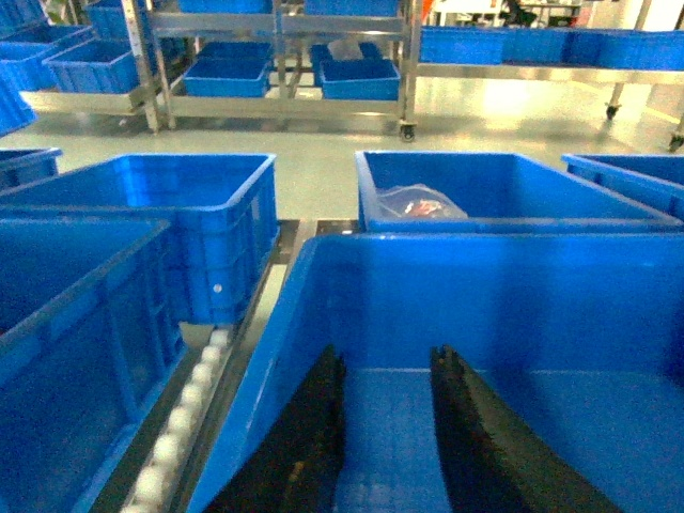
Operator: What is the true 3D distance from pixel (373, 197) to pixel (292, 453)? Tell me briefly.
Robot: About 51.6 centimetres apart.
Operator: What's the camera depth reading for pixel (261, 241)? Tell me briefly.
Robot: Pixel (261, 241) sits about 75.4 centimetres away.
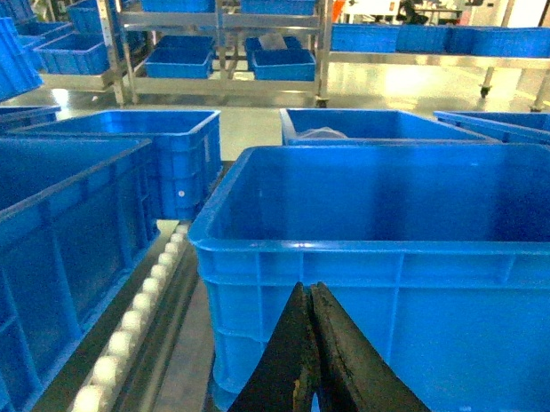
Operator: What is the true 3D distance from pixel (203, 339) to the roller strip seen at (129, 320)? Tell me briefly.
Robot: About 9.1 centimetres apart.
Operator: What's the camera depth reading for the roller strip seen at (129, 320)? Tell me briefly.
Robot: The roller strip seen at (129, 320) sits about 42.1 centimetres away.
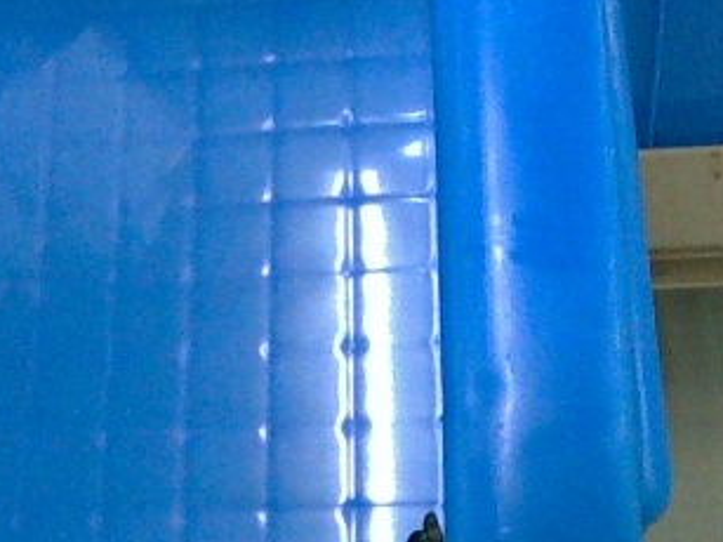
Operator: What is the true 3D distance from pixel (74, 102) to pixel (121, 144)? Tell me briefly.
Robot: About 2.0 centimetres apart.
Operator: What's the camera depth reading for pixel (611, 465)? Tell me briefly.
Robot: Pixel (611, 465) sits about 7.5 centimetres away.
